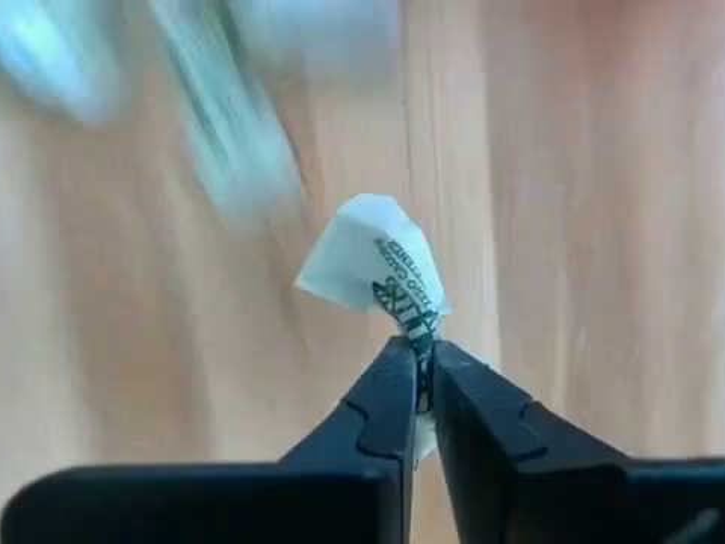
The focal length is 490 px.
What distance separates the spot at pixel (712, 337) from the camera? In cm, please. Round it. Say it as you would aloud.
Thirteen centimetres
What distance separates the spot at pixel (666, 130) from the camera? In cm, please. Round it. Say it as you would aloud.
Twelve centimetres
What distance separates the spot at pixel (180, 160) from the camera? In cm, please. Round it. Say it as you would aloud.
Fifteen centimetres
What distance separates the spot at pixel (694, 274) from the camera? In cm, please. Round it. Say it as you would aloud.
Thirteen centimetres
